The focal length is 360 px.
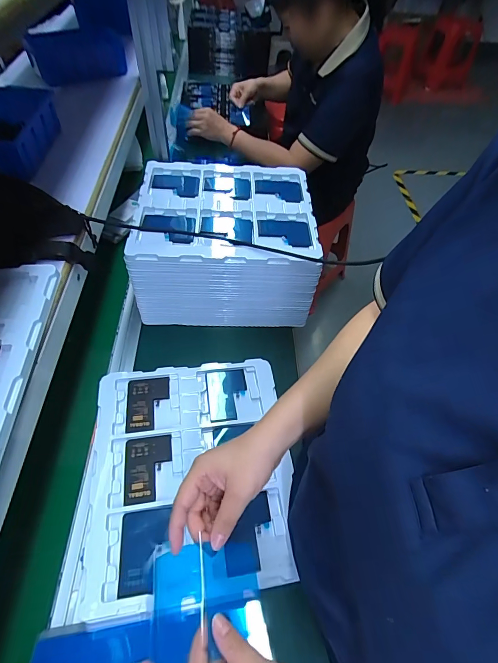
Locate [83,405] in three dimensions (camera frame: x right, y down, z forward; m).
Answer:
(-0.283, 0.126, 0.624)

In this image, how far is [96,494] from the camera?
0.489 m

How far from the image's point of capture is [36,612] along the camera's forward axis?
47.2 centimetres

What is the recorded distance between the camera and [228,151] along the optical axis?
3.575ft

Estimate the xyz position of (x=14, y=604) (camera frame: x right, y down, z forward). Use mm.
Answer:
(-296, 344, 463)

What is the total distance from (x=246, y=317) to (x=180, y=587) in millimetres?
424

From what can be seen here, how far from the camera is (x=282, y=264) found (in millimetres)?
587

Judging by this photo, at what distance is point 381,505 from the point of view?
0.215 meters

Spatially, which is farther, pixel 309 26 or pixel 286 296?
pixel 309 26

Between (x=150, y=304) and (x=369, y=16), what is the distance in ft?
2.884

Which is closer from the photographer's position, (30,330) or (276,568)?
(30,330)

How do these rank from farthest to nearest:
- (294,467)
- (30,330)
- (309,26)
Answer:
(309,26) > (294,467) > (30,330)

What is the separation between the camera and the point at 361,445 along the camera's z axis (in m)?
0.239

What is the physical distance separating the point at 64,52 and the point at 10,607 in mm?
1273

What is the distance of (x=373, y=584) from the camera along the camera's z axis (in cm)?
20.9

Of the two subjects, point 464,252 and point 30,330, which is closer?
point 464,252

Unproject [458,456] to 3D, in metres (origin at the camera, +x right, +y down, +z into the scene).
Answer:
(0.107, 0.064, 0.185)

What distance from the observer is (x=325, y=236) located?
4.571 feet

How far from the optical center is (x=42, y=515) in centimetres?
52.2

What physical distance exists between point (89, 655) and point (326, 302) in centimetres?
153.4

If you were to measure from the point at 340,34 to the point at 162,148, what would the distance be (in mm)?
544

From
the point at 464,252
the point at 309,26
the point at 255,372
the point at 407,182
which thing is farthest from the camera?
the point at 407,182

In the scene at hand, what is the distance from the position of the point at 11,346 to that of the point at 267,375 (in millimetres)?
371
